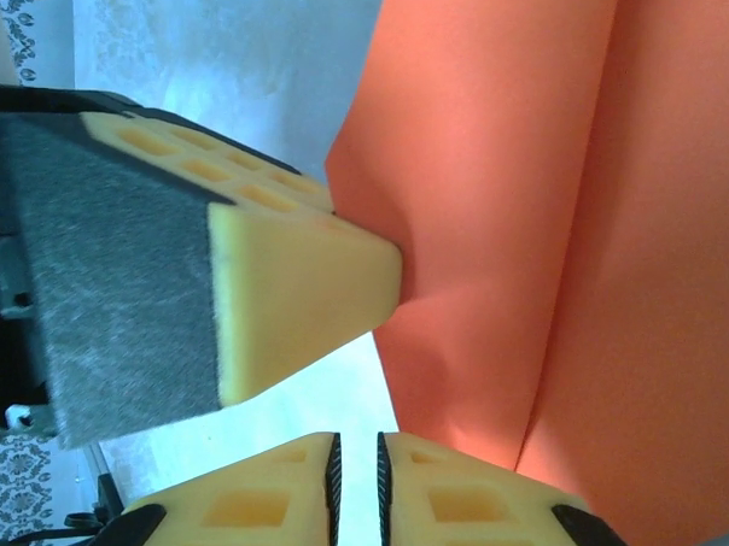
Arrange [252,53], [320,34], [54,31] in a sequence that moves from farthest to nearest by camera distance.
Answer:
[54,31] > [252,53] > [320,34]

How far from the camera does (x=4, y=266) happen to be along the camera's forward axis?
79 millimetres

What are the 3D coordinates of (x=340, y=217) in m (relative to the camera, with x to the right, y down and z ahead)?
(-0.005, -0.012, 0.104)

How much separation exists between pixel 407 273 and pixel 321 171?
66 millimetres

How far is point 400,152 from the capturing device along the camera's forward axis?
95 mm

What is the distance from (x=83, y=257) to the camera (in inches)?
2.82

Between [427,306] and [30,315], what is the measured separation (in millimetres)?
76

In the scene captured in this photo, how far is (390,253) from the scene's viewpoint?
0.095m

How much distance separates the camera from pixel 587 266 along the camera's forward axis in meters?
0.089

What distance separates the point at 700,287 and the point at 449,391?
53 millimetres

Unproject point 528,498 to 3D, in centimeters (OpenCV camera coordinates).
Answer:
(2.3, 3.1, 6.5)

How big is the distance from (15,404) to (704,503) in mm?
125

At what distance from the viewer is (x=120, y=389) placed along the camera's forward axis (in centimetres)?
7.9

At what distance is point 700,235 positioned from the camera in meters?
0.075

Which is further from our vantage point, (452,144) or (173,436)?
(173,436)

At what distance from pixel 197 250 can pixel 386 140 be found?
46mm

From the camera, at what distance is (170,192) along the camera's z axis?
6.8 centimetres

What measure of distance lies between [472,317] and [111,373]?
0.068m

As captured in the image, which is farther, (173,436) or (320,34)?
(173,436)

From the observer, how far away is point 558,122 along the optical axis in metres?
0.085

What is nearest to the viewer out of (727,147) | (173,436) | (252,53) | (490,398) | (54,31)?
(727,147)

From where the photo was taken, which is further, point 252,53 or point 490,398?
point 252,53

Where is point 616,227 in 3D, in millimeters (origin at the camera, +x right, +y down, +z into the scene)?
(45, -8, 85)
